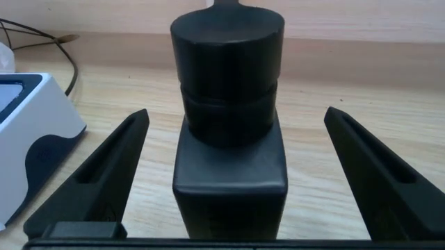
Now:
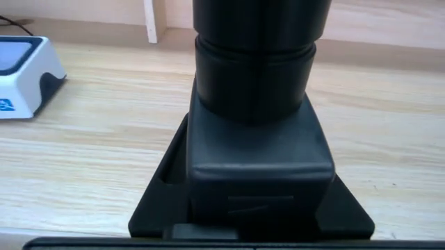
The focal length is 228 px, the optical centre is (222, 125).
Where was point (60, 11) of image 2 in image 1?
[106, 23]
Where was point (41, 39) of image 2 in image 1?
[41, 78]
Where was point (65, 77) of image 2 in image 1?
[83, 131]
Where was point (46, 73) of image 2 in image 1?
[45, 136]
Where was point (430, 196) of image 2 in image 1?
out of view
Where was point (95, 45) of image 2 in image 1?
[139, 69]
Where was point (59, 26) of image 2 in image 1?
[103, 41]
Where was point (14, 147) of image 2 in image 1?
out of view
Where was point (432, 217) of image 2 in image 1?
out of view
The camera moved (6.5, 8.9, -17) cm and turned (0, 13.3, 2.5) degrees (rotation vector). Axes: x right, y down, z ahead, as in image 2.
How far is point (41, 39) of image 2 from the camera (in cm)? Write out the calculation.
Same point in image 1: (41, 78)
Lens distortion: small
Without the rotation = (41, 78) rotated by (0, -13.3, -2.5) degrees = (-70, 77)
Disparity in x = -70 - 41 = -111 px
Pixels from centre = -70 - 222 = -292 px
Depth = (focal length * move right - pixels from centre * move ahead) / disparity = (228 * 6.5 - (-292) * (-17)) / (-111) = (1482 - 4964) / (-111) = -3482 / (-111) = 31.4 cm
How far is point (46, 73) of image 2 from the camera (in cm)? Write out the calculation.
Same point in image 1: (45, 136)
Lens distortion: small
Without the rotation = (45, 136) rotated by (0, -13.3, -2.5) degrees = (-60, 150)
Disparity in x = -60 - 46 = -106 px
Pixels from centre = -60 - 222 = -282 px
Depth = (focal length * move right - pixels from centre * move ahead) / disparity = (228 * 6.5 - (-282) * (-17)) / (-106) = (1482 - 4794) / (-106) = -3312 / (-106) = 31.2 cm
